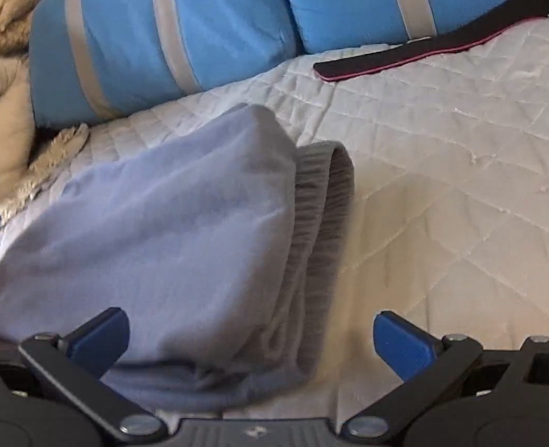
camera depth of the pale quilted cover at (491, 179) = 8.8 in.
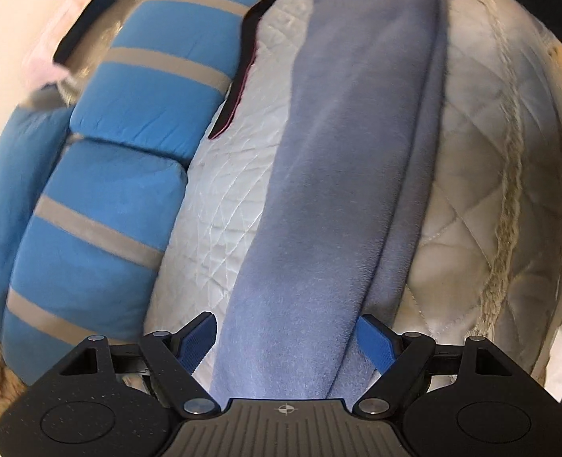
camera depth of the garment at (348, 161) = 7.0 in.
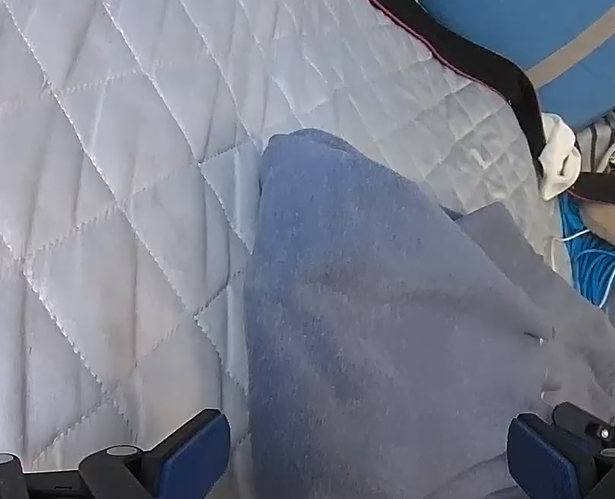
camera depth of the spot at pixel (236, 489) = 7.1 in.
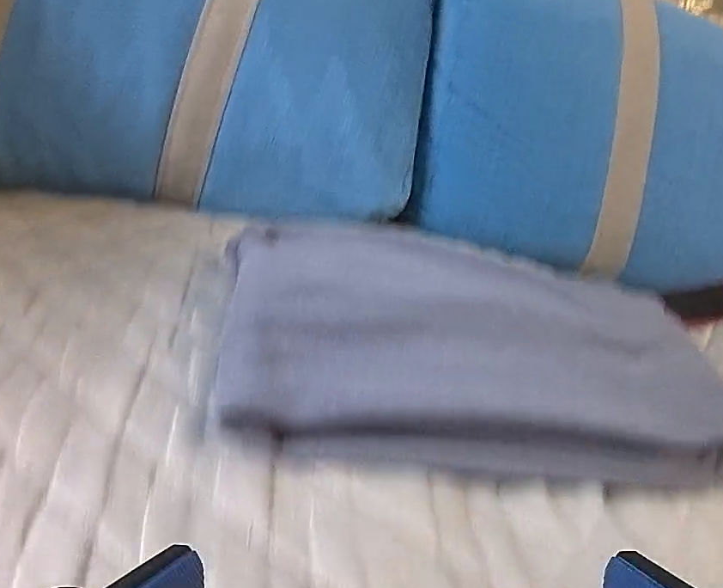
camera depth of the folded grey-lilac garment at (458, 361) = 12.0 in.
